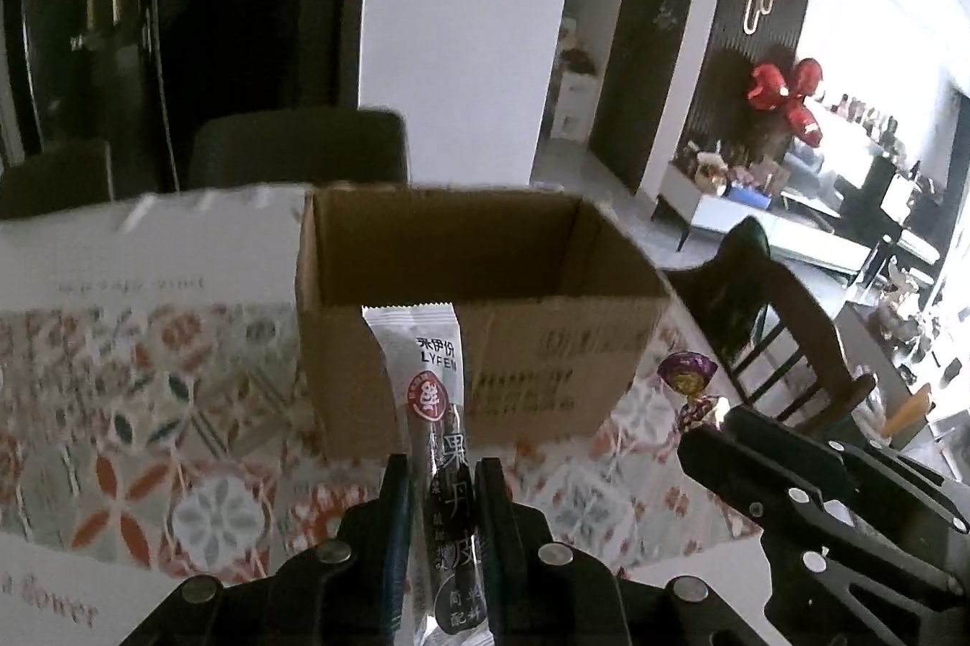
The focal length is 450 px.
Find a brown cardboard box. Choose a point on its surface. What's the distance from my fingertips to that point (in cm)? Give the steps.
Where the fingertips would meet: at (442, 474), depth ~ 13.1 cm
Brown cardboard box: at (558, 302), depth ~ 23.3 cm
Forward = object depth - fingertip depth = 23.3 - 13.1 = 10.2 cm
Right of the fingertips ~ 6.2 cm
Down from the fingertips ~ -6.5 cm
Straight-line distance = sqrt(forward**2 + right**2 + down**2) = sqrt(10.2**2 + 6.2**2 + (-6.5)**2) = 13.6 cm
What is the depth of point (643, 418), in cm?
37.7
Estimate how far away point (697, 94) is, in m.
1.800
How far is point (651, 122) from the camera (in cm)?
229.0
